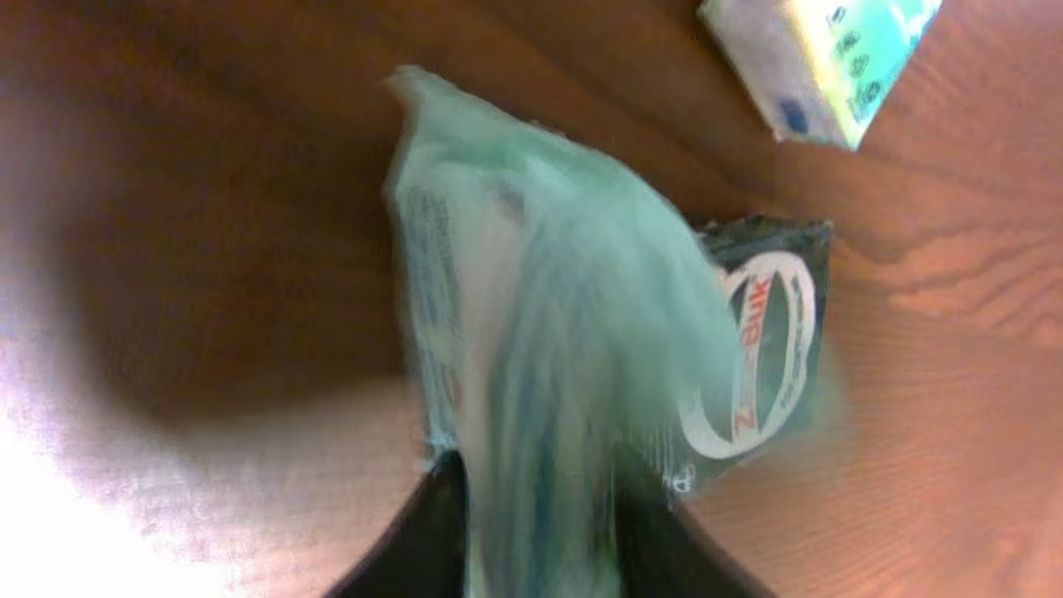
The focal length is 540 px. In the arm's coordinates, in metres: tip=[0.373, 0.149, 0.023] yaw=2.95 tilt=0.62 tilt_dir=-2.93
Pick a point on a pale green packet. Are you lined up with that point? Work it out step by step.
Pale green packet: pixel (818, 50)
Spot straight below the gripper: (450, 428)
Offset right in the image ~ 0.075 m
Offset up in the image ~ 0.083 m
Image right, in the arm's axes = (cos(yaw), sin(yaw)) = (cos(2.95), sin(2.95)) = (-0.982, 0.190)
Image up, in the arm's axes = (-sin(yaw), cos(yaw)) = (-0.190, -0.982)
Move = offset right * image right + offset up * image up = 0.075 * (-0.982, 0.190) + 0.083 * (-0.190, -0.982) = (-0.089, -0.067) m
New position = tip + move = (0.373, 0.149) + (-0.089, -0.067) = (0.284, 0.082) m
Distance to move = sqrt((-0.089)**2 + (-0.067)**2) = 0.111 m
Lined up (within 0.02 m)? 0.111 >= 0.02, so no
